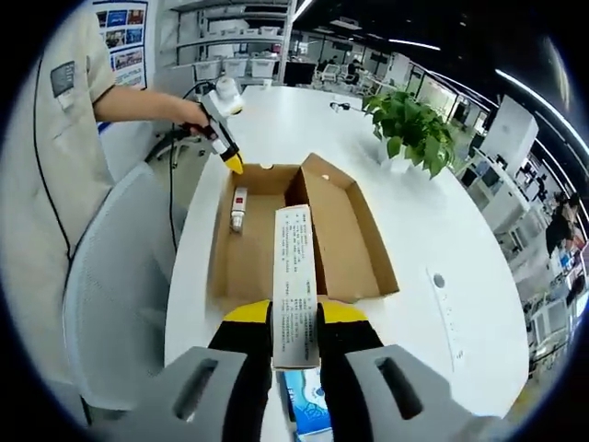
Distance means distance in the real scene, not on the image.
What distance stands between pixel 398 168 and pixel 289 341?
0.712 m

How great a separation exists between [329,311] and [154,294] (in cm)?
34.3

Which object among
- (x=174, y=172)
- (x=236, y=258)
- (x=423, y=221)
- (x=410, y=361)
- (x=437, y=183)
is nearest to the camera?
(x=410, y=361)

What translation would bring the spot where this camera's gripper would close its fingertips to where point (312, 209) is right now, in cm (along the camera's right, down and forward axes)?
(1.8, -6.9, 20.9)

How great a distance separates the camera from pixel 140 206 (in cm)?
27.4

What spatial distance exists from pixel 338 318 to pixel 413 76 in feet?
22.778

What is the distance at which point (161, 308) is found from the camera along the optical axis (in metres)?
0.270

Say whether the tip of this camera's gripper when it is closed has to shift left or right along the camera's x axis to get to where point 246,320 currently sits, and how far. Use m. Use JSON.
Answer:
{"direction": "left", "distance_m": 0.036}

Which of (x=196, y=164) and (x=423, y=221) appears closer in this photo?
(x=423, y=221)

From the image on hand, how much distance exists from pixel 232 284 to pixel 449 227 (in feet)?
2.166

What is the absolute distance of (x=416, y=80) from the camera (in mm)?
4022

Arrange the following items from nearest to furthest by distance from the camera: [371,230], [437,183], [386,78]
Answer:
1. [371,230]
2. [437,183]
3. [386,78]

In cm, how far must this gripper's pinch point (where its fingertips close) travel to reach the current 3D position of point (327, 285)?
13.1

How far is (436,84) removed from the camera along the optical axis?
3.658 m

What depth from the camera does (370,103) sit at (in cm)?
55.3

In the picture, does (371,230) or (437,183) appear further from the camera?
(437,183)

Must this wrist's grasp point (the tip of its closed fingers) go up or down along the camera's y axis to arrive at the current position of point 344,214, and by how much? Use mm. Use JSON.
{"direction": "up", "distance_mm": 63}

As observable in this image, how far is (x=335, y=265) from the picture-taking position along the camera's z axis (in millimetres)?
288

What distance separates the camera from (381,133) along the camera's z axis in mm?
576

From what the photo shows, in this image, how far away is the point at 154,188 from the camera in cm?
31.3

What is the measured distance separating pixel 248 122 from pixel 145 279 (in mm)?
733

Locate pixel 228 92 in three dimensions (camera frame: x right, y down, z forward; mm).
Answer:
(-124, -231, 290)

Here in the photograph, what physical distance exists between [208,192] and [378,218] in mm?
442

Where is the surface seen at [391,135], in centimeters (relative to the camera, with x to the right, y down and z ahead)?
(31.1, -26.5, 53.4)

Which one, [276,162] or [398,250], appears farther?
[276,162]

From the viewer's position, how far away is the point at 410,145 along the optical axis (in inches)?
19.56

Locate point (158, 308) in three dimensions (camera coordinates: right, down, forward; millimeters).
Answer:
(-253, 168, 264)
